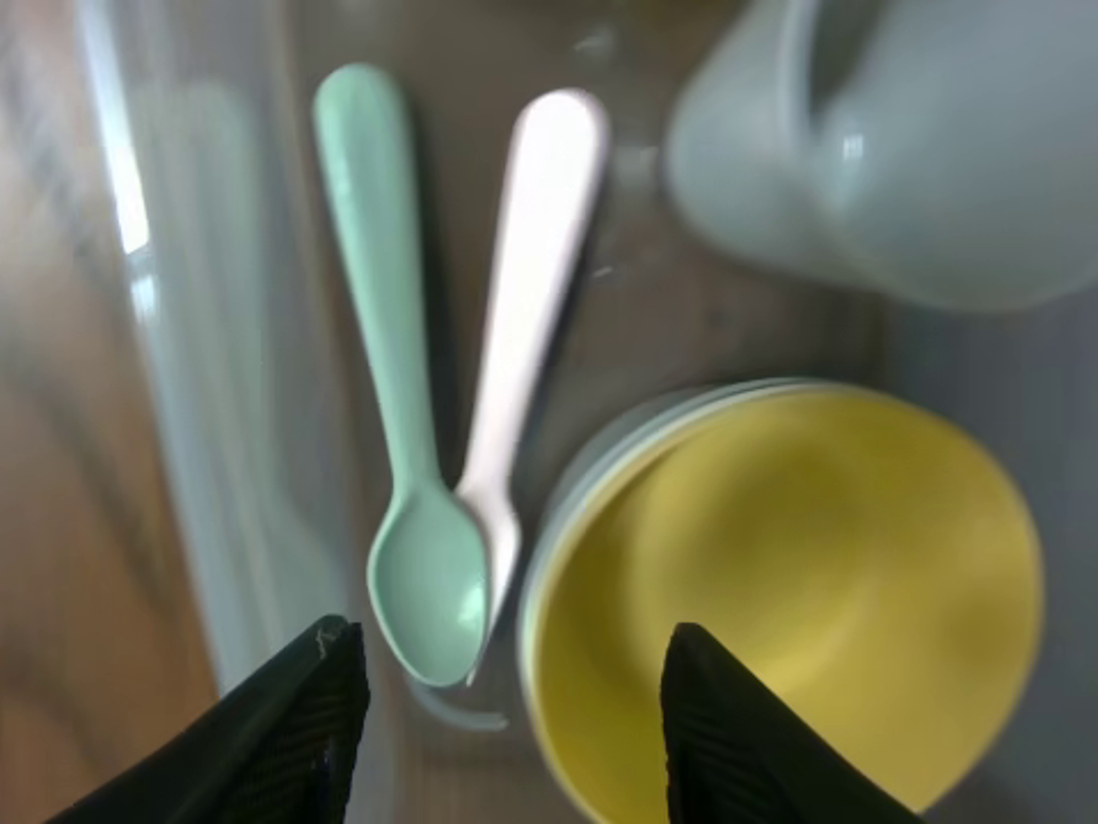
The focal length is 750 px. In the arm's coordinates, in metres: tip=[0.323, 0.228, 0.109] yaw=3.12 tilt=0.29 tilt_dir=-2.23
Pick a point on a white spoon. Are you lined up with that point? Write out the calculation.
White spoon: at (529, 275)
Going straight down, the gripper lands at: (434, 458)
Error right in the picture ≈ 0.025 m
Error up in the picture ≈ 0.050 m
Picture right, in the arm's axes = (cos(yaw), sin(yaw)) = (cos(3.12), sin(3.12)) = (-1.000, 0.022)
Picture up, in the arm's axes = (-sin(yaw), cos(yaw)) = (-0.022, -1.000)
Move = error right × picture right + error up × picture up = 0.025 × (-1.000, 0.022) + 0.050 × (-0.022, -1.000) = (-0.026, -0.049) m
Goal = tip + move = (0.323, 0.228) + (-0.026, -0.049) = (0.297, 0.179) m
Distance to move = √((-0.026)² + (-0.049)²) = 0.055 m
Lined up (within 0.02 m)? 0.055 ≥ 0.02, so no
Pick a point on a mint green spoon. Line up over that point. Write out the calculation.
Mint green spoon: at (394, 367)
Going straight down, the gripper lands at: (434, 458)
Error right in the picture ≈ -0.011 m
Error up in the picture ≈ 0.025 m
Picture right, in the arm's axes = (cos(yaw), sin(yaw)) = (cos(3.12), sin(3.12)) = (-1.000, 0.022)
Picture up, in the arm's axes = (-sin(yaw), cos(yaw)) = (-0.022, -1.000)
Move = error right × picture right + error up × picture up = -0.011 × (-1.000, 0.022) + 0.025 × (-0.022, -1.000) = (0.010, -0.025) m
Goal = tip + move = (0.323, 0.228) + (0.010, -0.025) = (0.333, 0.203) m
Distance to move = √(0.010² + (-0.025)²) = 0.027 m
Lined up to begin with (within 0.02 m)? 0.027 ≥ 0.02, so no
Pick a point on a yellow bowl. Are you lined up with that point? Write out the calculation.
Yellow bowl: at (810, 596)
Going straight down, the gripper lands at: (434, 458)
Error right in the picture ≈ 0.107 m
Error up in the picture ≈ -0.041 m
Picture right, in the arm's axes = (cos(yaw), sin(yaw)) = (cos(3.12), sin(3.12)) = (-1.000, 0.022)
Picture up, in the arm's axes = (-sin(yaw), cos(yaw)) = (-0.022, -1.000)
Move = error right × picture right + error up × picture up = 0.107 × (-1.000, 0.022) + (-0.041) × (-0.022, -1.000) = (-0.106, 0.043) m
Goal = tip + move = (0.323, 0.228) + (-0.106, 0.043) = (0.217, 0.271) m
Distance to move = √((-0.106)² + 0.043²) = 0.114 m
Lined up (within 0.02 m)? 0.114 ≥ 0.02, so no
